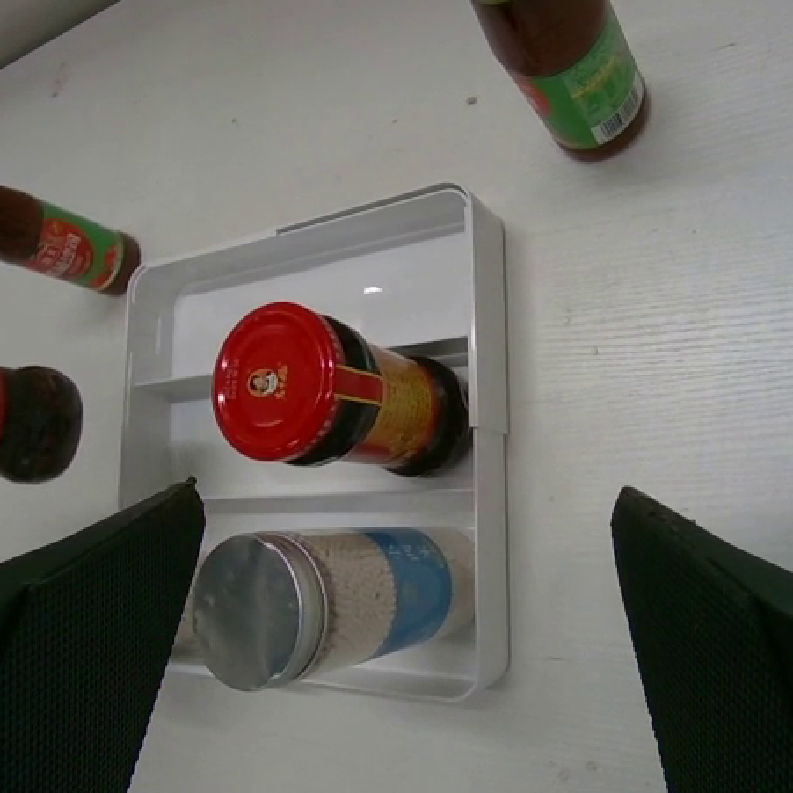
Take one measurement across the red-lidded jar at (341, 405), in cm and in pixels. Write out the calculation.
True size ≈ 5.5 cm
Opposite edges: (334, 459), (352, 328)
Size in pixels = √((352 - 334)² + (459 - 328)²) = 132 px
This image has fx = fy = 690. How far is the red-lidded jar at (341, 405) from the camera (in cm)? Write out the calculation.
Distance from the camera = focal length × true size / size in pixels = 690 × 5.5 / 132 = 28.8 cm
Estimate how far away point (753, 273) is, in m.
0.326
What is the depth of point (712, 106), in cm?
34.5
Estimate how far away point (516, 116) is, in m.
0.401
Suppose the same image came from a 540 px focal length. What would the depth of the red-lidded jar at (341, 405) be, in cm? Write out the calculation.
Distance from the camera = focal length × true size / size in pixels = 540 × 5.5 / 132 = 22.5 cm
